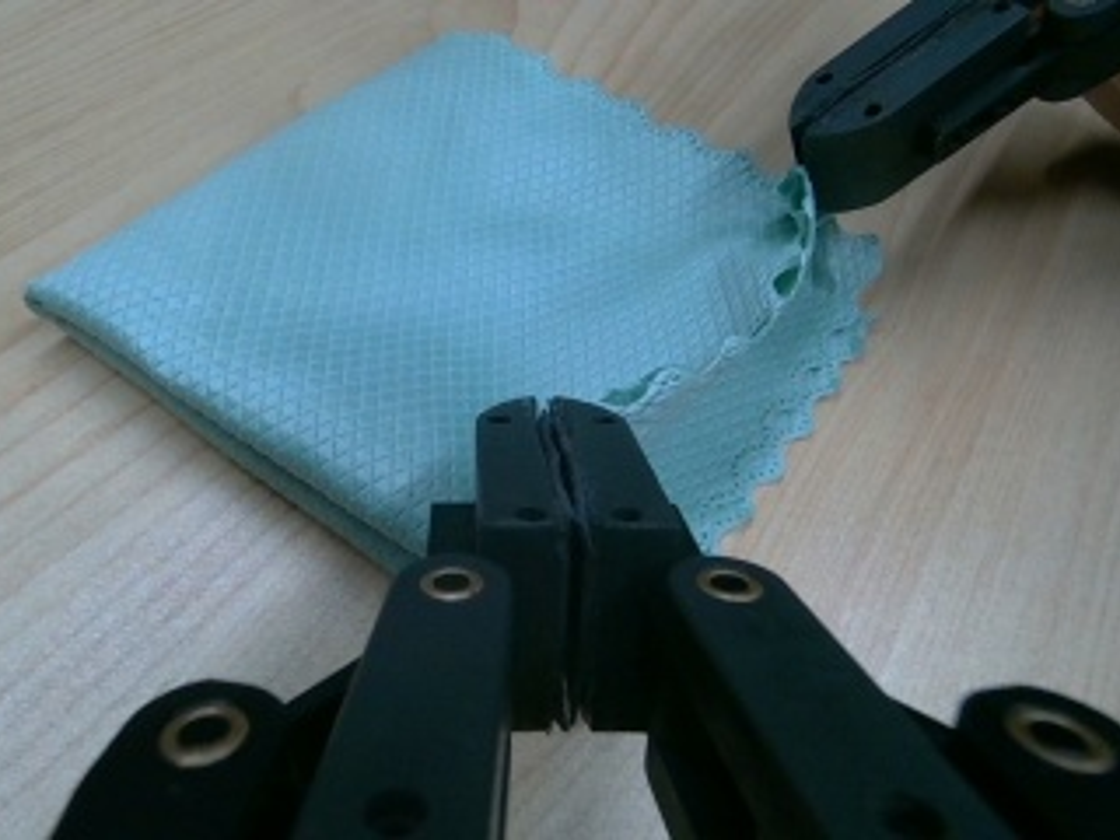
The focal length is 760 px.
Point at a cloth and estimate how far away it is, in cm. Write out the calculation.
Pixel: (481, 243)
Edges: (267, 140), (753, 483)
Apparent size = sqrt((753 - 267)**2 + (483 - 140)**2) = 595 px
Actual size ~ 12.2 cm
Depth = focal length * actual size / apparent size = 760 * 12.2 / 595 = 15.6 cm
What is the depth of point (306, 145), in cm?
16.6
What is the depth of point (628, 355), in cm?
14.9
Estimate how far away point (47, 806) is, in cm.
10.2
